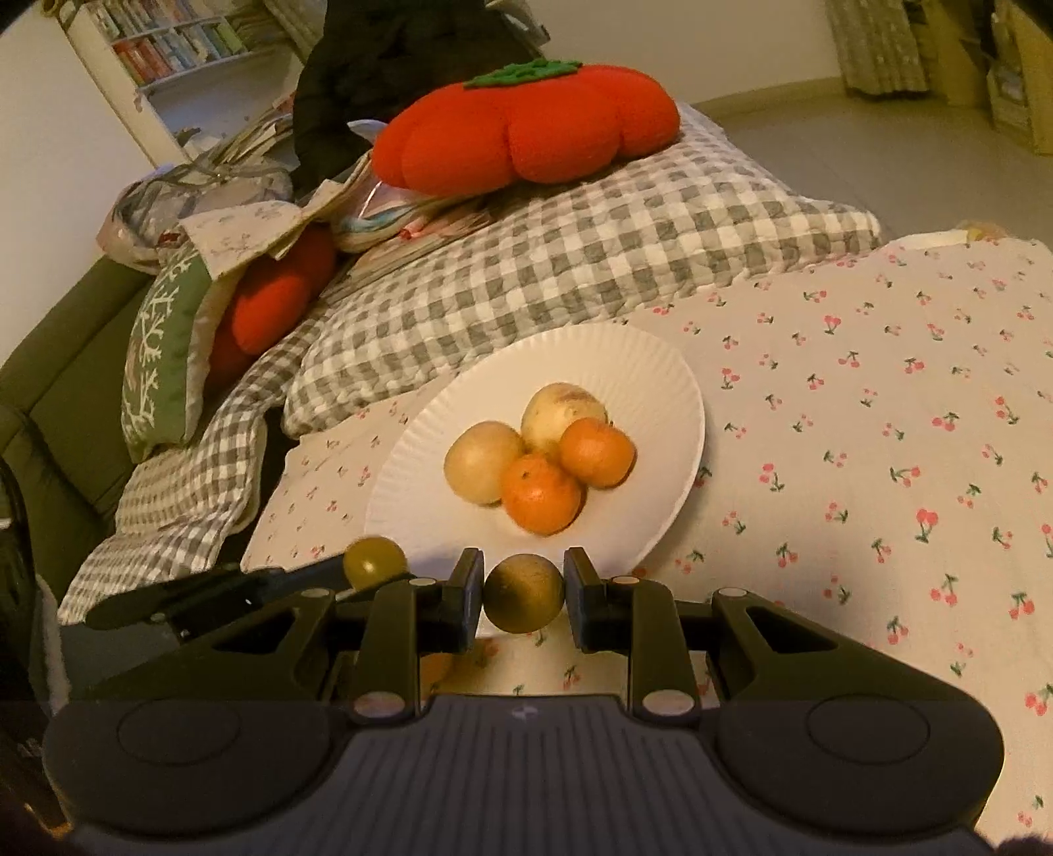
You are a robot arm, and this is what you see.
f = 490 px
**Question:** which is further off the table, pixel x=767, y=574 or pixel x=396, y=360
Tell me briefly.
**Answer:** It's pixel x=396, y=360.

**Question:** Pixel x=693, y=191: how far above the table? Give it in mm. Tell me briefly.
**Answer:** It's 59 mm up.

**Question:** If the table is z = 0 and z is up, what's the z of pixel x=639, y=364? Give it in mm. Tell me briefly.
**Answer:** Its height is 38 mm.

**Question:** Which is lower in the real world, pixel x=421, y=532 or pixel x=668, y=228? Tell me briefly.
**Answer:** It's pixel x=421, y=532.

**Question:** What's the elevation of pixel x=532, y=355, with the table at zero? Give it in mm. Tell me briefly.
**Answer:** It's 37 mm up.

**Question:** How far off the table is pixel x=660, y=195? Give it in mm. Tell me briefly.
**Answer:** Its height is 62 mm.

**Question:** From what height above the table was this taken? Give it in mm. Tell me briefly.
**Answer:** The camera is at 216 mm.

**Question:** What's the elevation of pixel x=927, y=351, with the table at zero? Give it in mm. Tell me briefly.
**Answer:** Its height is 0 mm.

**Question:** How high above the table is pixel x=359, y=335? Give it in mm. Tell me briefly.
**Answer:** It's 62 mm up.

